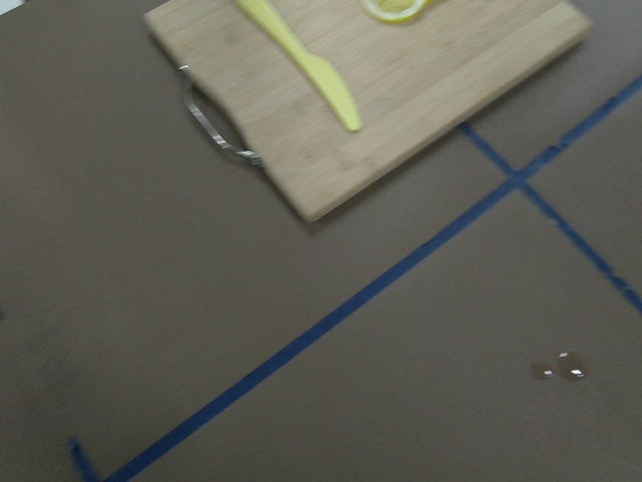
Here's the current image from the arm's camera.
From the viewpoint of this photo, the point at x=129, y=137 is 0.374 meters away.
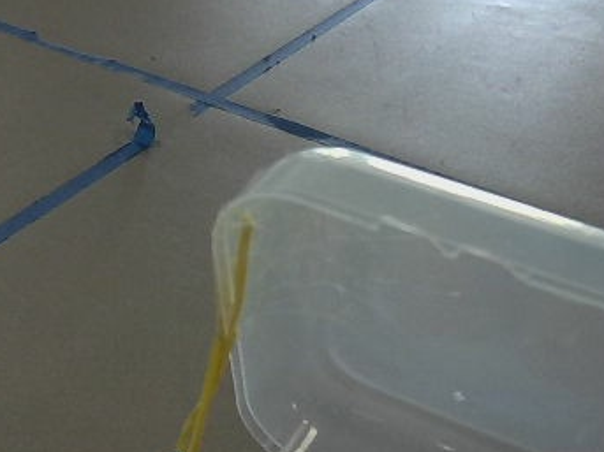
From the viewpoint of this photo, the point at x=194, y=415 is 0.272 meters away.
